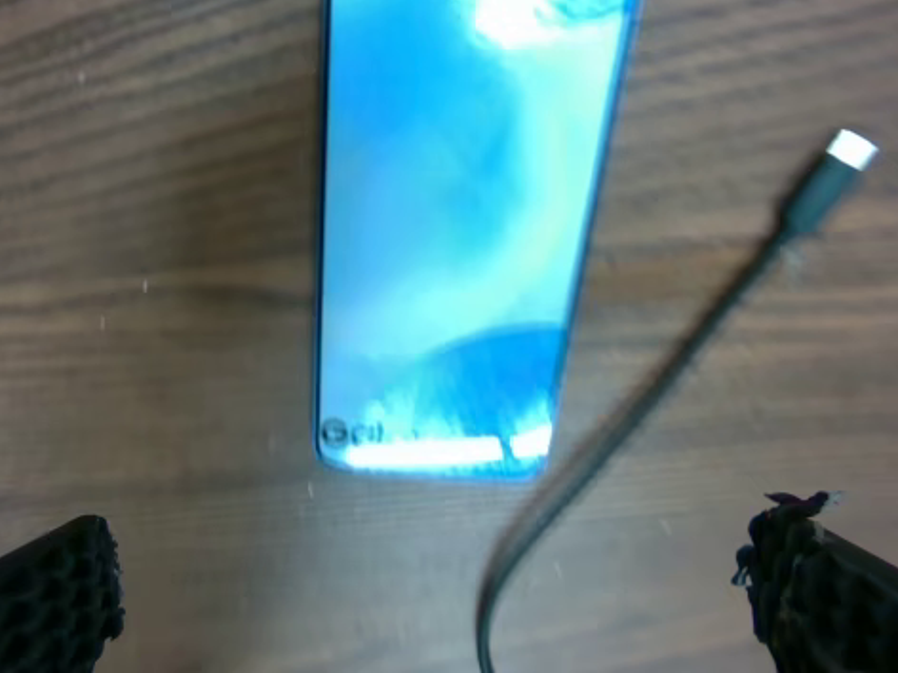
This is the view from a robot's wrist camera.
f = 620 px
distance from camera to the phone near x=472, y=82 (inches): 6.1
lateral move to align with the phone (inches; positive means right): 0.6
